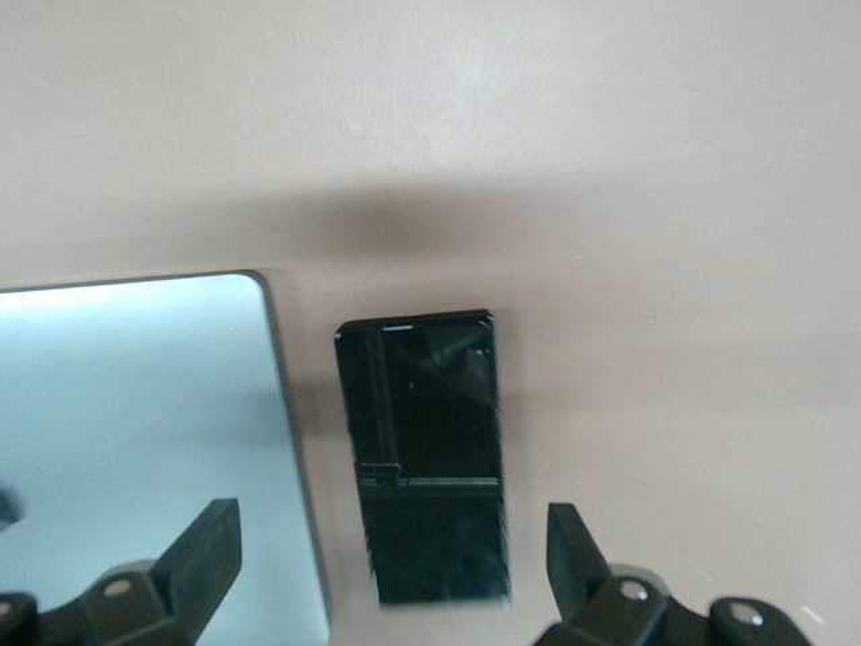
Would a ruler show the phone seen at (x=425, y=452) as wider than 30 mm? (Y/N)
Y.

